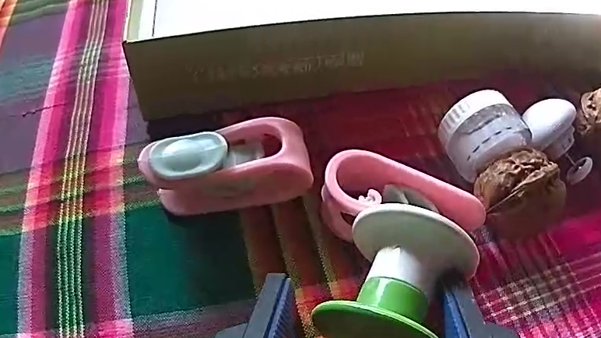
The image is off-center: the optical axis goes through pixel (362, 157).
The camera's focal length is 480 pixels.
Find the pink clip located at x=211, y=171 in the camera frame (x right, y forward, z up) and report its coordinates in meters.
(-0.042, 0.127, -0.002)
